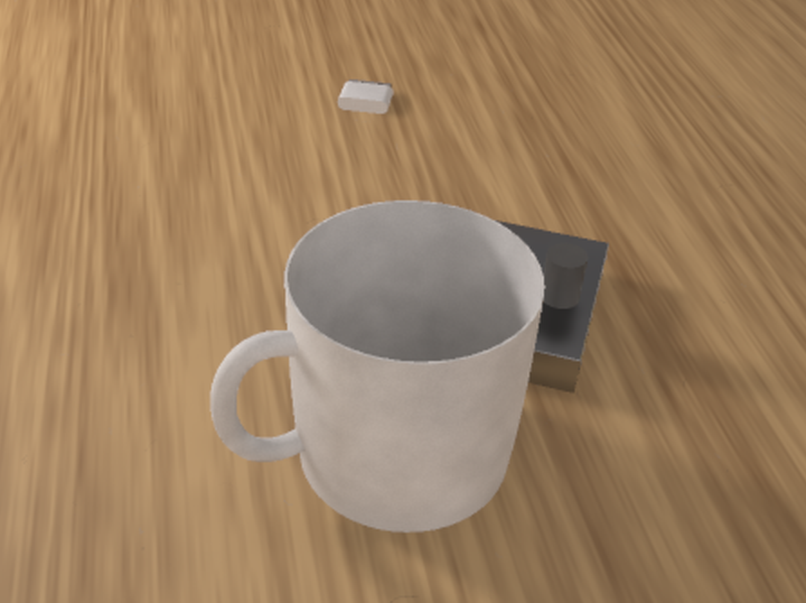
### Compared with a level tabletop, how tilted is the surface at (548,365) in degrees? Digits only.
90

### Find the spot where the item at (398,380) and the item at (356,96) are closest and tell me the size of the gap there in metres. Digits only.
0.25

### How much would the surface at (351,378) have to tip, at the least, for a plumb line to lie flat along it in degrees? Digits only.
0

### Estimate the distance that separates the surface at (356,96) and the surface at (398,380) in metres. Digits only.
0.36

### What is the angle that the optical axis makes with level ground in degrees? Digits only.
40

